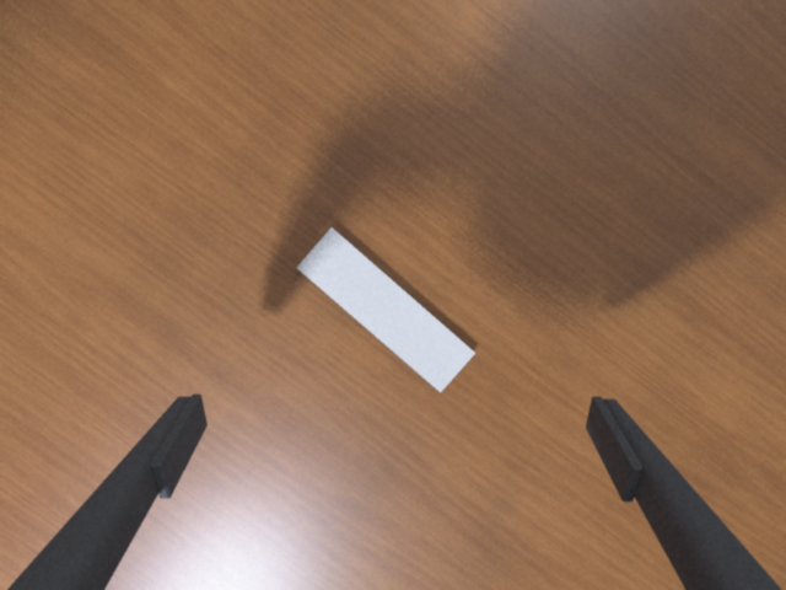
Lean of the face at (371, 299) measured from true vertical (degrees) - 90 deg
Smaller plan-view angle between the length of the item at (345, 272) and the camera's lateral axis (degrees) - 41 deg
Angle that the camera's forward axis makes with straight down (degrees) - 3 deg
